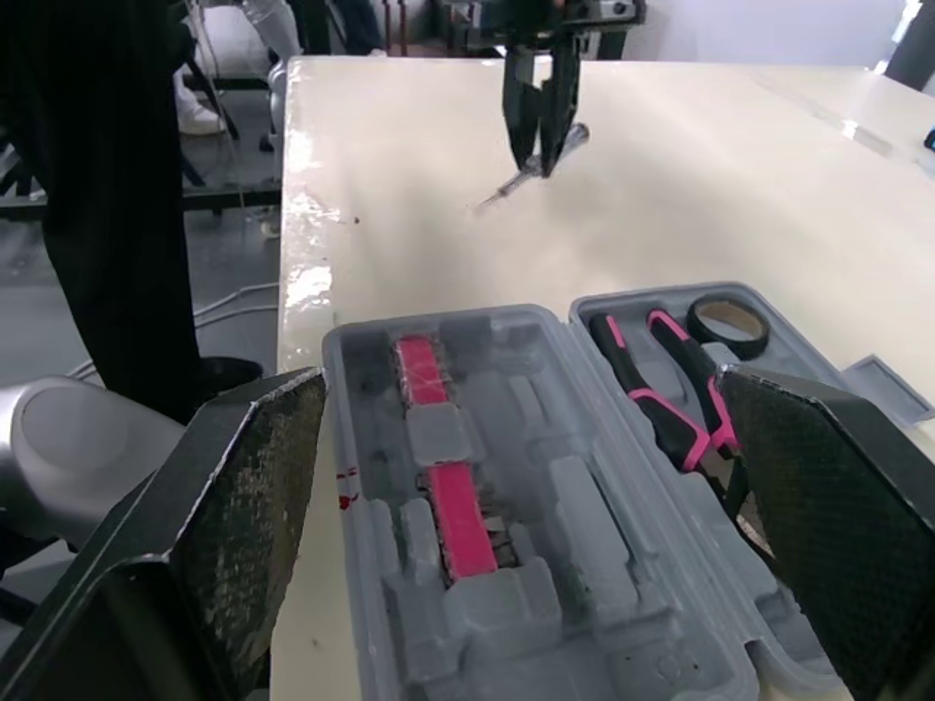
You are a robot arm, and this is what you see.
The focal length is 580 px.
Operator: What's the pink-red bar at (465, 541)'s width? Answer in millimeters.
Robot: 16
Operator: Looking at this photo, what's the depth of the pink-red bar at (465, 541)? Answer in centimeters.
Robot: 20.5
